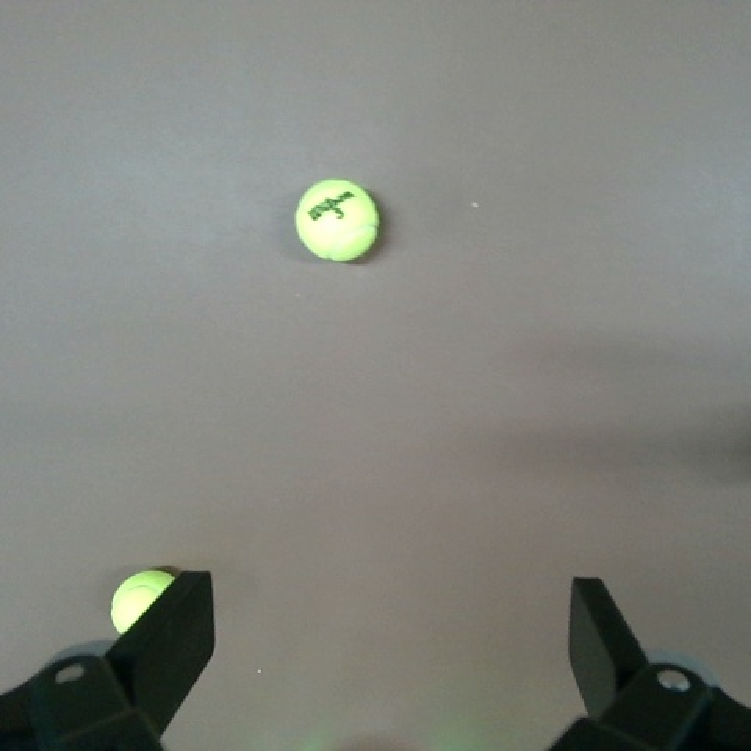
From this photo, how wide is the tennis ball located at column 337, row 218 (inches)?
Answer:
2.7 in
